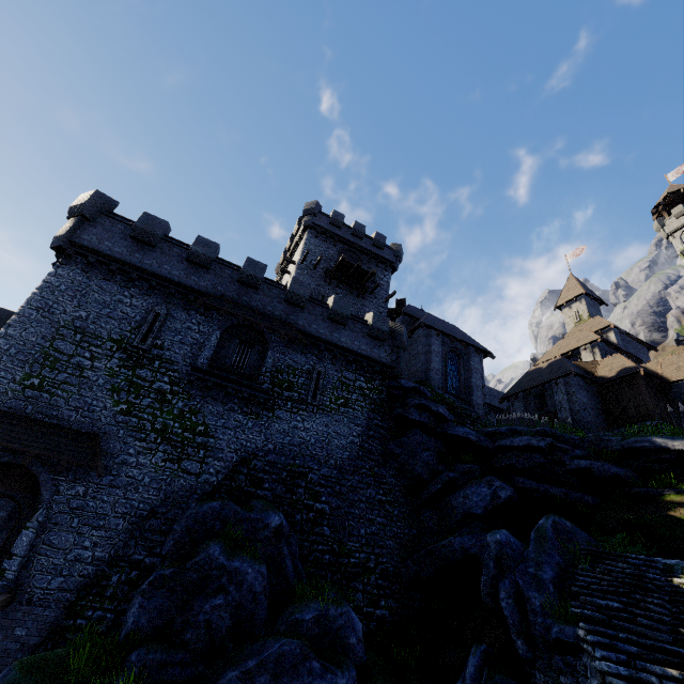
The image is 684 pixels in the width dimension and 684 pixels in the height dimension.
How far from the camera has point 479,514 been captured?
55.7 feet

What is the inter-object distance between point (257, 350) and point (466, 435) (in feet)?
44.3

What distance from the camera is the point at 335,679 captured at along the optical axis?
10.2 metres

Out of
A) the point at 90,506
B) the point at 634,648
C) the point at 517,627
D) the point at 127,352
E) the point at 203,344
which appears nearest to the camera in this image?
the point at 634,648

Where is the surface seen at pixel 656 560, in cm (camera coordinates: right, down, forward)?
(1058, 734, 1149)

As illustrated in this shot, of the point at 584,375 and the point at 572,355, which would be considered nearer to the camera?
the point at 584,375

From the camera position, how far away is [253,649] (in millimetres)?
10109

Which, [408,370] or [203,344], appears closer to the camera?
[203,344]

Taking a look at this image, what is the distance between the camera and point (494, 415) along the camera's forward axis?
43.4 m

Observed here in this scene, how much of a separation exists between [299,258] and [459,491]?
75.8 ft

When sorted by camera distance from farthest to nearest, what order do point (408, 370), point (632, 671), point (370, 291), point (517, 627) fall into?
point (370, 291) > point (408, 370) > point (517, 627) > point (632, 671)

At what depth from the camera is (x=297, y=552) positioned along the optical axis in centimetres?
1457

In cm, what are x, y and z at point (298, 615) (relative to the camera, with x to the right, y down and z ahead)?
(-146, 923, 1155)

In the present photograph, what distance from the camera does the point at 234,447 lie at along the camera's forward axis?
16.9m

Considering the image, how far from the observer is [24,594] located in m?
11.8

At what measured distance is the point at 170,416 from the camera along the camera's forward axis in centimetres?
1622

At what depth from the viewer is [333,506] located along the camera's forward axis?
56.2ft

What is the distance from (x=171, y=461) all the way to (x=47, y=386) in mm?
6078

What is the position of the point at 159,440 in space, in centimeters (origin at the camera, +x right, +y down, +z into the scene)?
(-831, 451, 1559)

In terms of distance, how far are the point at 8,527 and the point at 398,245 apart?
1433 inches

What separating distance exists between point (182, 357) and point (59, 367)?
496 centimetres

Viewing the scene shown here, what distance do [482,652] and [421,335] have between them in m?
18.4
